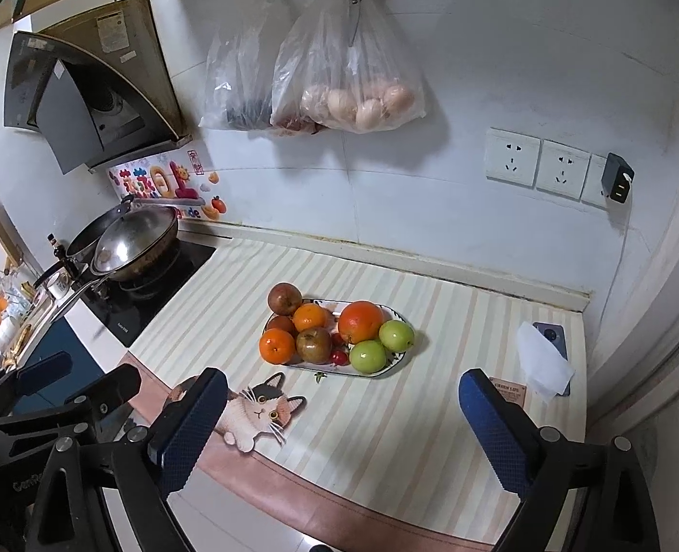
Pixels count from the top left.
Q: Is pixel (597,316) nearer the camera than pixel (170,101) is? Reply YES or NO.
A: YES
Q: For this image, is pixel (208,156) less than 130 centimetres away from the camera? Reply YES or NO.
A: YES
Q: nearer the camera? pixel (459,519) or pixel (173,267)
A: Pixel (459,519)
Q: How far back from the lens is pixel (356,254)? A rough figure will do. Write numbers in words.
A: Sixty-nine centimetres
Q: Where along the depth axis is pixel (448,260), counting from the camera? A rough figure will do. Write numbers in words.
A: Sixty centimetres
